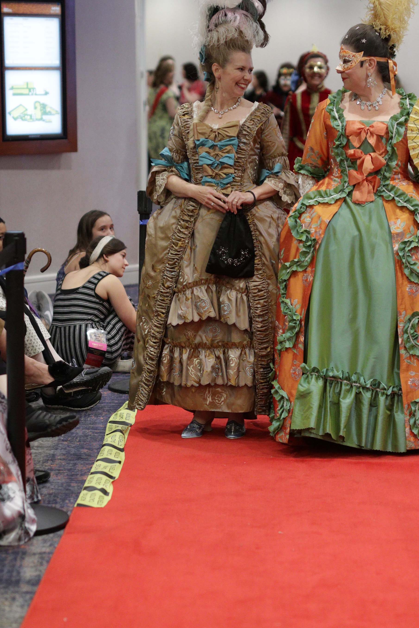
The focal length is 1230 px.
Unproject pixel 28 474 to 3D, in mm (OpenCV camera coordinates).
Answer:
(-556, 494, 3796)

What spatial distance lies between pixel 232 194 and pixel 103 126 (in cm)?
430

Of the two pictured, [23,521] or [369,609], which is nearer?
[369,609]

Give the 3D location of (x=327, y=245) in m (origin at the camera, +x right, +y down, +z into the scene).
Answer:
(0.42, -0.25, 4.39)

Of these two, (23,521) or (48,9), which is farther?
(48,9)

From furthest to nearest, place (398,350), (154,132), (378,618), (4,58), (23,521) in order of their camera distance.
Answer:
(154,132) > (4,58) > (398,350) > (23,521) > (378,618)

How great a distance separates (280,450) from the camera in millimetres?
4543

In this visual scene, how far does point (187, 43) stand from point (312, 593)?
618 inches

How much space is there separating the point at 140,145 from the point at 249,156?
4.56m

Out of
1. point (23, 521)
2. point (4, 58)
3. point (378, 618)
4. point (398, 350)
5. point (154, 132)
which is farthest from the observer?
point (154, 132)

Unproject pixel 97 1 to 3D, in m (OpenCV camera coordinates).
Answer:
(-0.76, -2.12, 8.51)

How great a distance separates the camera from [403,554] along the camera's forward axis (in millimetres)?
3435

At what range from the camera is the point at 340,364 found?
4333 mm

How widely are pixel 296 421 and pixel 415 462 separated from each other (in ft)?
1.46

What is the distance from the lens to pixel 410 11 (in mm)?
4458

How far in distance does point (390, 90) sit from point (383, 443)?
1.30 meters

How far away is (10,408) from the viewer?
3.63 m

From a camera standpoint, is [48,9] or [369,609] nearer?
[369,609]

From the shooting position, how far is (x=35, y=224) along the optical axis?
831 cm

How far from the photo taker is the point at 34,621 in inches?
118

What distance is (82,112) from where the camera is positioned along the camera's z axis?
8515 millimetres

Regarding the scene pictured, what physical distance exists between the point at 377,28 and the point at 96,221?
187 cm

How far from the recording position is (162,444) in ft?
15.3
